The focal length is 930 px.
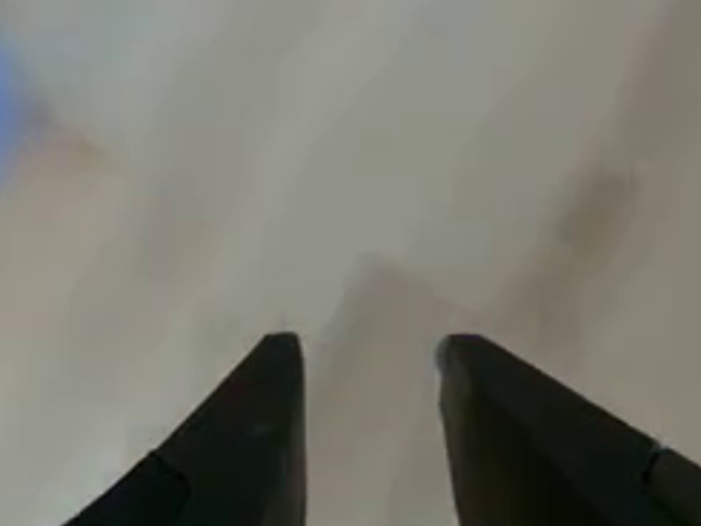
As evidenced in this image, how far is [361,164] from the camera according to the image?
0.29 metres

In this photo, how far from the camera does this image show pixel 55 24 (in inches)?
10.47

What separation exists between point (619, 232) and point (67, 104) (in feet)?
0.61

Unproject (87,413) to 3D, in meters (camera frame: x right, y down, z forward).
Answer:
(-0.080, 0.045, 0.281)

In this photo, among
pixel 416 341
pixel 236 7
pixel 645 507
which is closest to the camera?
pixel 645 507

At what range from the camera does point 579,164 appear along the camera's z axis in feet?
1.03

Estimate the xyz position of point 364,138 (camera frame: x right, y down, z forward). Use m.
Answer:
(0.004, -0.039, 0.294)

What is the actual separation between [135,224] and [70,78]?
0.05 m

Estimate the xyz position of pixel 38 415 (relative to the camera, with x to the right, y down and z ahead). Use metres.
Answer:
(-0.094, 0.046, 0.277)

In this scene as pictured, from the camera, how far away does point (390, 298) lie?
0.30 meters

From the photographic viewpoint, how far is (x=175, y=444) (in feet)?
0.26

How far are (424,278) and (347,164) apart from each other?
4.5 cm

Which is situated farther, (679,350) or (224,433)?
(679,350)

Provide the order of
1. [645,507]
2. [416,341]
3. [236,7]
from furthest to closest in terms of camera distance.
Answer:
[416,341]
[236,7]
[645,507]

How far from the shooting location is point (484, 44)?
0.987 ft

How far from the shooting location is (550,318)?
31.7 cm

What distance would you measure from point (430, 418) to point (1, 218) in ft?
0.49

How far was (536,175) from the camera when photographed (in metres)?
0.31

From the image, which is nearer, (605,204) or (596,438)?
(596,438)

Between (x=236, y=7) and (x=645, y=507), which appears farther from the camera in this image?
(x=236, y=7)

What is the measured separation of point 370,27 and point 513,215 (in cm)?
7.7

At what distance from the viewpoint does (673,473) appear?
76 millimetres

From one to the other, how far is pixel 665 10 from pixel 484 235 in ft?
0.32
